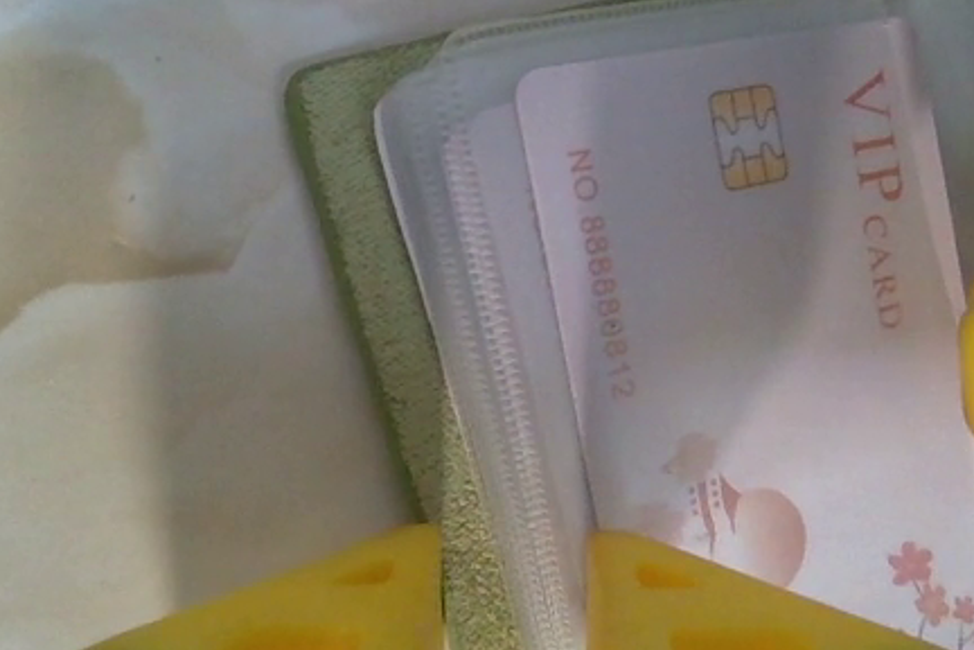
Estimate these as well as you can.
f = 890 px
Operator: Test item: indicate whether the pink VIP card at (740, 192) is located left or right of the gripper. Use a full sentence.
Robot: The pink VIP card at (740, 192) is positioned to the gripper's right.
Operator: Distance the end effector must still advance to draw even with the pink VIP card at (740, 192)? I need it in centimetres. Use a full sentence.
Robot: Only counting the approach direction, the pink VIP card at (740, 192) is forward of the fingertip plane by 2.8 centimetres.
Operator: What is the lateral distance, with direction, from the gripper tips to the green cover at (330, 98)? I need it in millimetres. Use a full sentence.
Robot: The lateral move that lines the hand up with the green cover at (330, 98) is 21 millimetres to the left.
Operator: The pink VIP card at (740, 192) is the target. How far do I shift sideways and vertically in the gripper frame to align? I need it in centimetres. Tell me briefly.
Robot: It's 2.6 centimetres to the right and 3.2 centimetres up.
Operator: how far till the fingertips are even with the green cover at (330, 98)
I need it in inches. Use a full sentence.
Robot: The approach-axis offset between the TCP and the green cover at (330, 98) is 1.0 inches.
